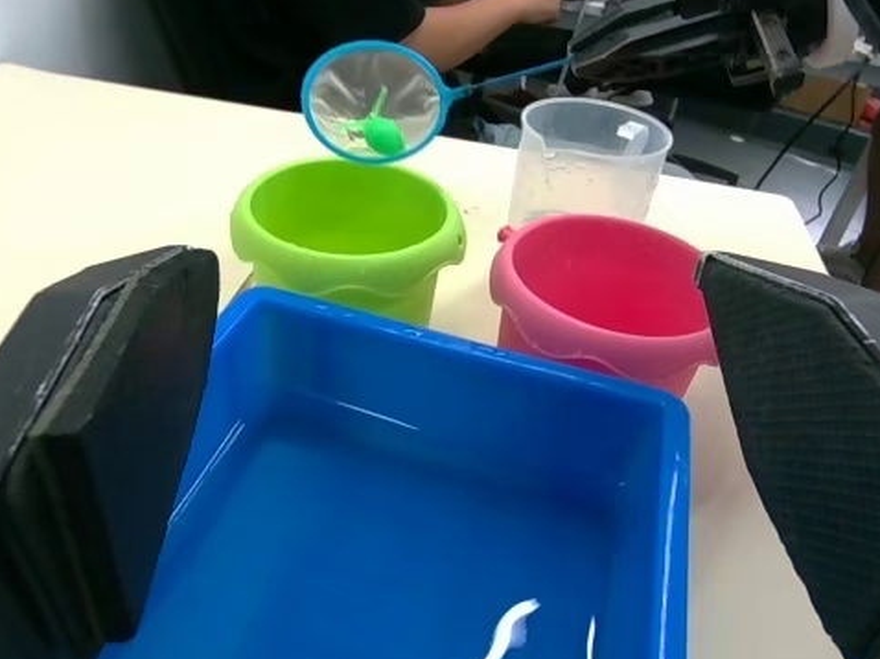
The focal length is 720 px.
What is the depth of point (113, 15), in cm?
88.9
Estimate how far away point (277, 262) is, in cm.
33.4
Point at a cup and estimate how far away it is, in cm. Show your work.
Pixel: (588, 162)
Endpoints: (517, 158), (658, 176)
Size in pixels = √((658 - 517)² + (176 - 158)²) = 142 px
Real size ≈ 7.8 cm
Distance from the camera = focal length · real size / size in pixels = 720 · 7.8 / 142 = 39.5 cm
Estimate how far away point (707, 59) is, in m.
0.321
